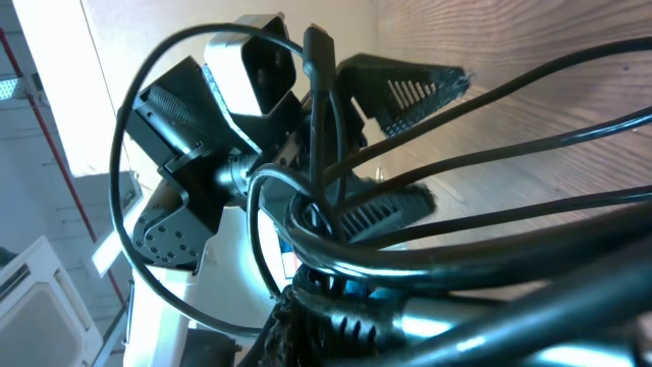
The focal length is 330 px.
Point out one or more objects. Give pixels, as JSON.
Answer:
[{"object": "strands", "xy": [489, 219]}]

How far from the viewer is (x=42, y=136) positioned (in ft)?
10.421

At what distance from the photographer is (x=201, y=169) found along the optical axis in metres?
0.254

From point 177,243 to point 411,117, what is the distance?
0.665 feet

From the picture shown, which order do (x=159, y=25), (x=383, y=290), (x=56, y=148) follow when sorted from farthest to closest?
1. (x=56, y=148)
2. (x=159, y=25)
3. (x=383, y=290)

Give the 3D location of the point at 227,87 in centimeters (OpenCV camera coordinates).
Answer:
(-5.1, -5.1, 17.7)

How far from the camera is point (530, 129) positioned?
31.5 centimetres

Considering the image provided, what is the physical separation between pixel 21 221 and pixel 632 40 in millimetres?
4039

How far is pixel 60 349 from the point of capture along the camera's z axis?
2530 mm

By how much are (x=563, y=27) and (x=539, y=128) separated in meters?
0.086

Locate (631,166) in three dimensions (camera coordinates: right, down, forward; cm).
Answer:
(21.2, -1.0, 22.5)

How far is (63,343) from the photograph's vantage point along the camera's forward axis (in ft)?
8.458

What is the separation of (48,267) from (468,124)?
3.143m

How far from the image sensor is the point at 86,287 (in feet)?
11.403

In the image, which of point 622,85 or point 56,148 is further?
point 56,148

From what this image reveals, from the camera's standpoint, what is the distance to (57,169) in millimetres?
3316

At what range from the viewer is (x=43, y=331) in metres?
2.369

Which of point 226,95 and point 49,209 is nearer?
point 226,95
